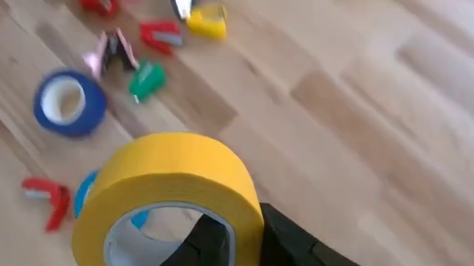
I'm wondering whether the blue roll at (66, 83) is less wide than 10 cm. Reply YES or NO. YES
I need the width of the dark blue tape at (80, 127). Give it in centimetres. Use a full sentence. To fit around the dark blue tape at (80, 127), the fingers should spread 6.6 cm.
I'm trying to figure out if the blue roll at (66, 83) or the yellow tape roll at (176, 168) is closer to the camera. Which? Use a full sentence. Looking at the blue roll at (66, 83) and the yellow tape roll at (176, 168), the camera sits closer to the yellow tape roll.
